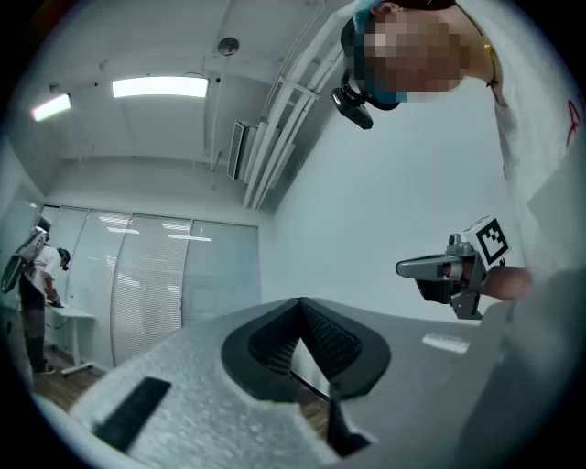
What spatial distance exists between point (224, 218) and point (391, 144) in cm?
232.3

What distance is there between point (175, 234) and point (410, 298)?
2636 mm

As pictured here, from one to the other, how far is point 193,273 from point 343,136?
2.42 meters

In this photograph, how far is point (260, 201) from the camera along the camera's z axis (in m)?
2.35

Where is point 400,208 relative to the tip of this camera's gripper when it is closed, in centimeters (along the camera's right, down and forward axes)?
(57.6, -19.2, 55.2)

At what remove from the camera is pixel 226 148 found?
201.8cm

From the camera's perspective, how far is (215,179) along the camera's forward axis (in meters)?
2.33

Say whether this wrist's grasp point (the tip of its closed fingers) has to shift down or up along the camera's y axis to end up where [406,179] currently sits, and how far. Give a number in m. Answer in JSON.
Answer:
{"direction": "up", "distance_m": 0.352}

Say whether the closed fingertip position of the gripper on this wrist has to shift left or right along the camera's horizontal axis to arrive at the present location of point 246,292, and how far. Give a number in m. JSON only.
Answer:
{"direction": "left", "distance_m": 0.721}

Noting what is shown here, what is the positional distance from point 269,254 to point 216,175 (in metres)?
1.85

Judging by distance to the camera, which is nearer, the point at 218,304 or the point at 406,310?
the point at 406,310

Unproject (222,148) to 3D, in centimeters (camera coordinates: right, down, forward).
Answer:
(-126.5, -144.8, 199.7)

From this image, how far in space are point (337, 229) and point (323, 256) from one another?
0.28 metres

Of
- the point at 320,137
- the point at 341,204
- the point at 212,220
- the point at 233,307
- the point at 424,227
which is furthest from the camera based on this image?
the point at 212,220

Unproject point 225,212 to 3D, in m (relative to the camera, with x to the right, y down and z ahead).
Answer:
(-1.192, -0.360, 2.194)

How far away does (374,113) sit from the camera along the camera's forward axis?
0.80 meters

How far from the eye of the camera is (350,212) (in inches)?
39.13

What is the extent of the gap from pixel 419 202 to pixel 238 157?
201.1 centimetres

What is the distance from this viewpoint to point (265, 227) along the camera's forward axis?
242.6 centimetres

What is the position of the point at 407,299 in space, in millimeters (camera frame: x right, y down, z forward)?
(574, 343, 556)

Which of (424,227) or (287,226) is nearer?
(424,227)

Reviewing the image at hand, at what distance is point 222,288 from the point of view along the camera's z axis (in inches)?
68.33

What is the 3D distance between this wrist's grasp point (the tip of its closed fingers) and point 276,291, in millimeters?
2133

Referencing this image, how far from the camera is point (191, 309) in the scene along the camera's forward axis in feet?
4.68

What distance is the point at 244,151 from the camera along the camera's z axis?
65.00 inches

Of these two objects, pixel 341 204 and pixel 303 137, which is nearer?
pixel 341 204

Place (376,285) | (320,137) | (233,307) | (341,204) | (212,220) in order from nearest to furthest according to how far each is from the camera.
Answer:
(376,285), (341,204), (320,137), (233,307), (212,220)
